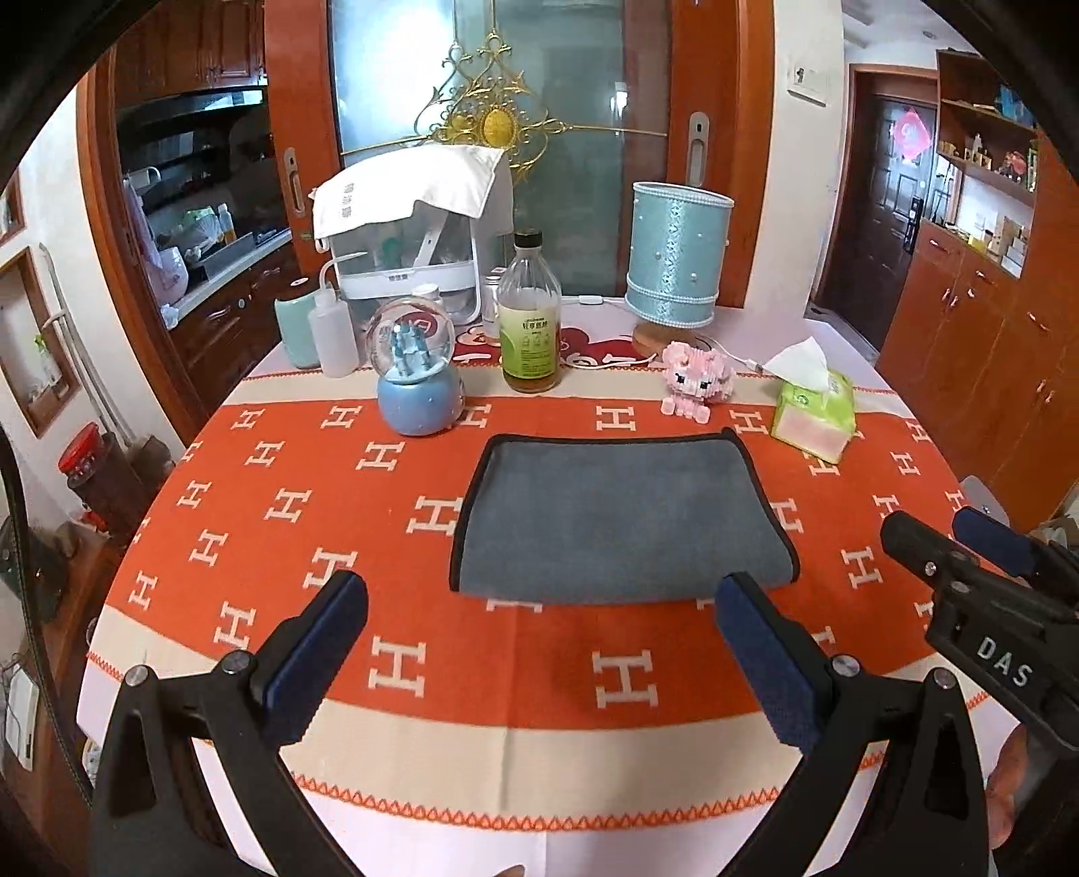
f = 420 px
Query: Find an orange tablecloth and give the pixel. If it isn't there, say "skip".
Result: (270, 540)
Query: Locate a bottle with one point. If it isn't there, say "skip".
Result: (530, 318)
Query: How far is the grey towel at (621, 520) from me, looking through this camera? Roughly is fine. Don't use digits. If it isn't there, say "skip".
Result: Three hundred sixty-three millimetres
